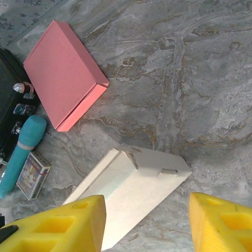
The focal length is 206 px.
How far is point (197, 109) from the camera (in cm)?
30.4
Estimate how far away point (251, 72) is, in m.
0.273
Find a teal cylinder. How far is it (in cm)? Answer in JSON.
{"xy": [21, 155], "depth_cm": 44.4}
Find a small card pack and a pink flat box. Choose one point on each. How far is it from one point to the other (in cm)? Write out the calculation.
Small card pack: at (33, 175), depth ≈ 43.9 cm
Pink flat box: at (63, 73), depth ≈ 40.0 cm
Gap in the image plane ≈ 22.3 cm
Depth gap = 43.9 - 40.0 = 3.9 cm
Distance = sqrt(gap in the image plane^2 + depth gap^2) = sqrt(22.3^2 + 3.9^2) = 22.6 cm
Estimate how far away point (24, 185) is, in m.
0.450
